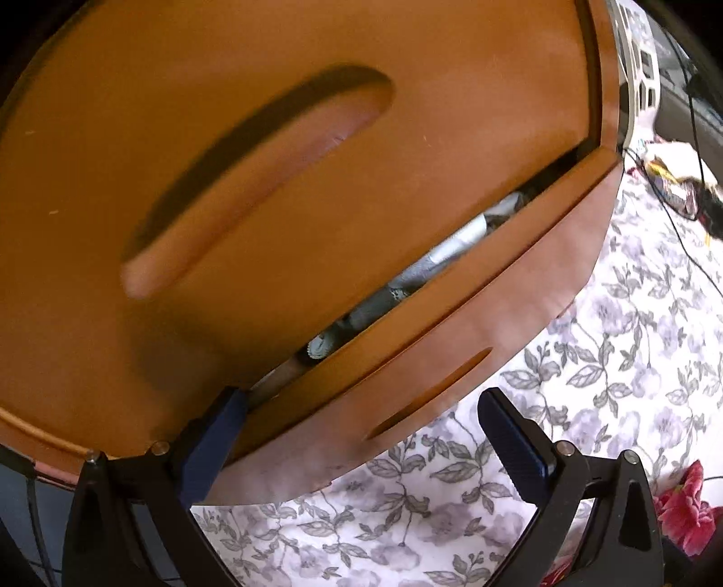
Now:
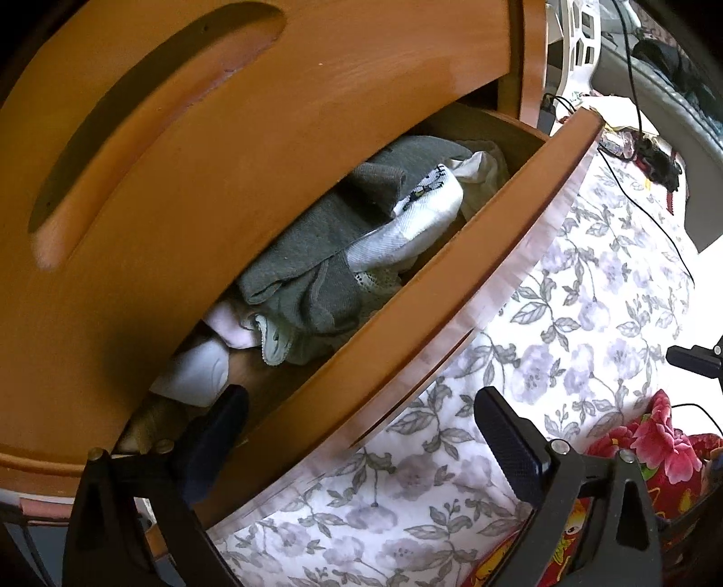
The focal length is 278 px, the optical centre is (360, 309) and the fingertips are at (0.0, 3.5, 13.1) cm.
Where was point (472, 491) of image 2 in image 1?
[499, 546]
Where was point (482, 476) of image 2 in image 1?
[512, 532]
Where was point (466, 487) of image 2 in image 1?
[494, 541]
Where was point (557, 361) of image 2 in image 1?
[604, 427]
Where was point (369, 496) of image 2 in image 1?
[399, 535]
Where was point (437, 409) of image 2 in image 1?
[483, 462]
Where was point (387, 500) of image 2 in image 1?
[415, 541]
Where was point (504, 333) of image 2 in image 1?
[559, 395]
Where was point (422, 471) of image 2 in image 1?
[455, 519]
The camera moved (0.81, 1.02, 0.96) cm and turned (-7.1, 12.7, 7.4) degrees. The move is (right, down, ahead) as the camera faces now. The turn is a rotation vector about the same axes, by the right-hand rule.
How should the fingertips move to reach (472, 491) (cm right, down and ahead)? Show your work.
Same point in image 1: (499, 546)
Lens distortion: too large to triangulate
Estimated depth ≈ 24.7 cm
Right of the camera ≈ 12.8 cm
Down from the camera ≈ 20.8 cm
From the fingertips = (right, down, depth) − fingertips = (12.8, 20.8, 24.7) − (0.0, 3.5, 13.1) = (12.8, 17.3, 11.6) cm
Between the fingers? no
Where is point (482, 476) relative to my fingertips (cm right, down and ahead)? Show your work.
Same point in image 1: (512, 532)
Lens distortion: too large to triangulate
Estimated depth ≈ 25.0 cm
Right of the camera ≈ 13.8 cm
Down from the camera ≈ 18.9 cm
From the fingertips = (right, down, depth) − fingertips = (13.8, 18.9, 25.0) − (0.0, 3.5, 13.1) = (13.8, 15.4, 11.9) cm
Between the fingers? no
